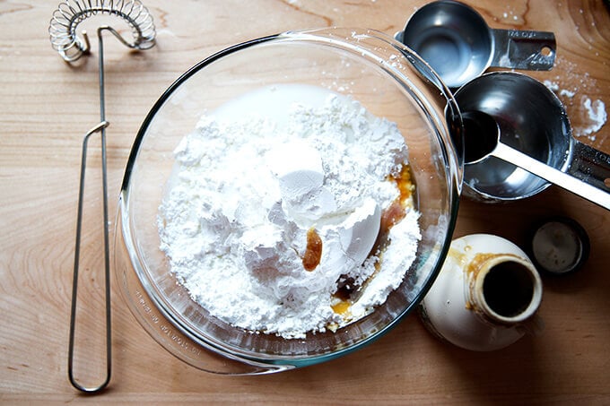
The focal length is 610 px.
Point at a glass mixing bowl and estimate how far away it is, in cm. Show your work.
Position in the image: (244, 74)
Edges: (142, 324), (419, 58)
Apparent size = sqrt((419 - 142)^2 + (324 - 58)^2) = 384 px
Actual size ≈ 26.2 cm
Distance = focal length * actual size / apparent size = 610 * 26.2 / 384 = 41.6 cm
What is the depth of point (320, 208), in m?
0.390
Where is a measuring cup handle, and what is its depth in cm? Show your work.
Position in the image: (524, 49)
Edges: (494, 47), (554, 52)
Apparent size = sqrt((554 - 494)^2 + (52 - 47)^2) = 60 px
Actual size ≈ 4.3 cm
Distance = focal length * actual size / apparent size = 610 * 4.3 / 60 = 43.7 cm
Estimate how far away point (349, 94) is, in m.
0.437
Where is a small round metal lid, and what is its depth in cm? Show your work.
Position in the image: (560, 246)
Edges: (531, 252), (588, 239)
Apparent size = sqrt((588 - 531)^2 + (252 - 239)^2) = 58 px
Actual size ≈ 4.2 cm
Distance = focal length * actual size / apparent size = 610 * 4.2 / 58 = 44.2 cm
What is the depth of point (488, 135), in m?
0.418
